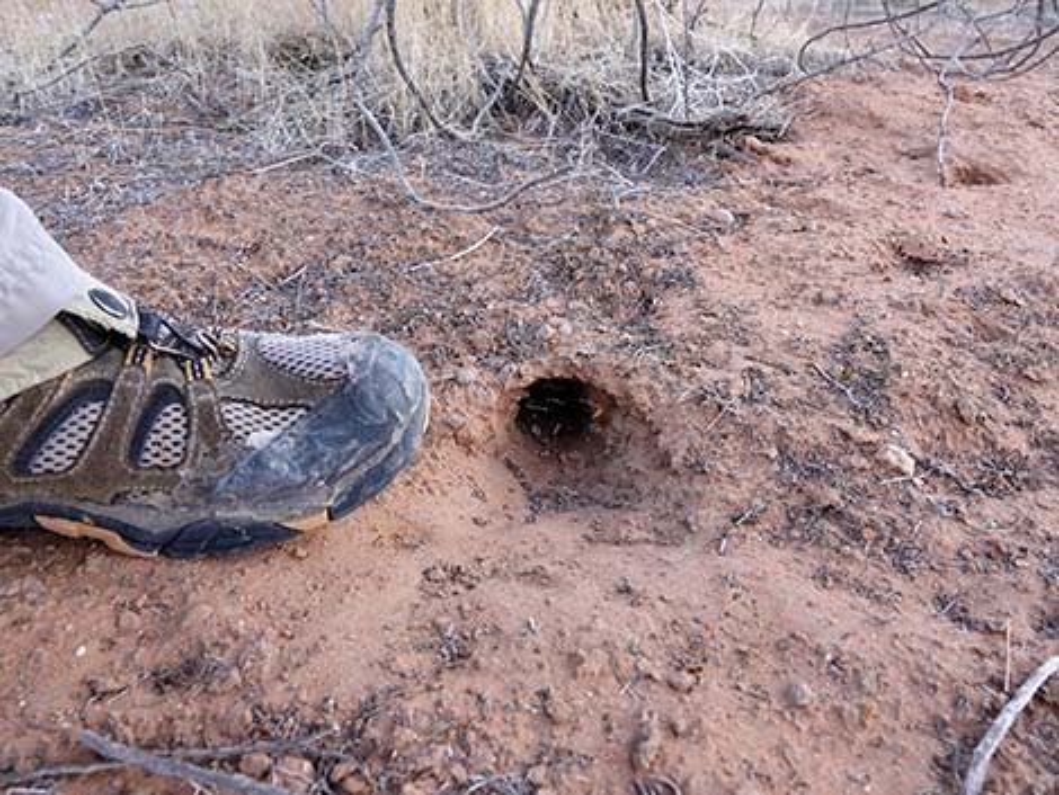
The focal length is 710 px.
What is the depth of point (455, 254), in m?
0.577
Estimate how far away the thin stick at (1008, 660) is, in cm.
33.0
